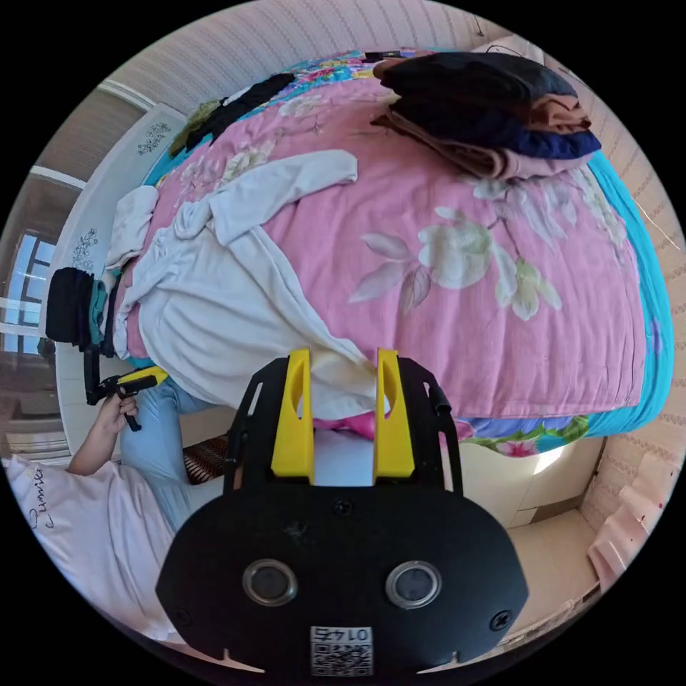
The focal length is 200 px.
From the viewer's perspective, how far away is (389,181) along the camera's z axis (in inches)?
8.30

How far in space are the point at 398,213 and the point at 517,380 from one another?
23.1cm

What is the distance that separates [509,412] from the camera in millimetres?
162

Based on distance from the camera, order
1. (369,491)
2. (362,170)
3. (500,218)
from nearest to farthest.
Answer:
(369,491)
(500,218)
(362,170)

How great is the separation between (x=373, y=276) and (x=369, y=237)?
0.053 m

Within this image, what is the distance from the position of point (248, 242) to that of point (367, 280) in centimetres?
19.4

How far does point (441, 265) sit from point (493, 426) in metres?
0.189

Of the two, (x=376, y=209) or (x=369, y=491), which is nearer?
(x=369, y=491)

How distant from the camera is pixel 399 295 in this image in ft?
0.673

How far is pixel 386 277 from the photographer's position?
210 mm

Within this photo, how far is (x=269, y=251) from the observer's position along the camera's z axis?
0.797 ft

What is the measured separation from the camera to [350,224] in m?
0.223

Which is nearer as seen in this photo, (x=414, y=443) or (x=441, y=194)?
(x=414, y=443)

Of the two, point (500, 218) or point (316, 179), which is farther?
point (316, 179)

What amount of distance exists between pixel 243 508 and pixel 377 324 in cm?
19.2

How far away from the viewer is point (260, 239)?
0.250m

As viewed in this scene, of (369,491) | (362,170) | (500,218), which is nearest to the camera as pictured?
(369,491)

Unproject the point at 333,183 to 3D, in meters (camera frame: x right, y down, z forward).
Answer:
(-0.015, -0.238, 0.226)

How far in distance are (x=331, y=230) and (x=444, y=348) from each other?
0.194 m

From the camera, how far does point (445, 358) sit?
0.189 meters

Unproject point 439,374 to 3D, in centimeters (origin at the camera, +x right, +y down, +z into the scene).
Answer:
(9.6, 2.3, 19.0)

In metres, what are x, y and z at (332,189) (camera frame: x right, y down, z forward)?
(-0.016, -0.231, 0.232)

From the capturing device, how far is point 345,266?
221 millimetres
